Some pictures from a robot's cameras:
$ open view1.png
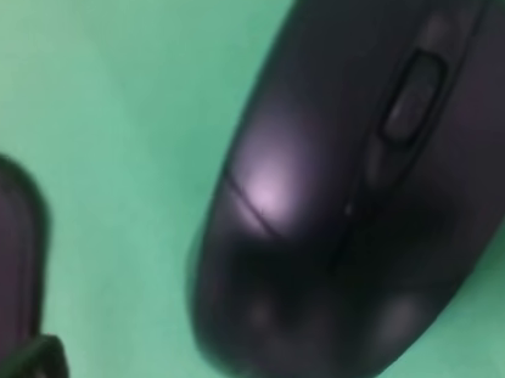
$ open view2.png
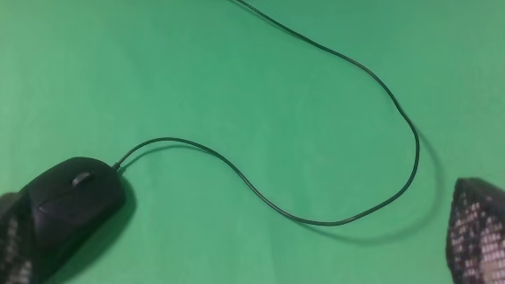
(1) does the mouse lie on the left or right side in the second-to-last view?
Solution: Right
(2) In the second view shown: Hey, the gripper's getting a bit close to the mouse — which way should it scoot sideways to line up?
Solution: Left
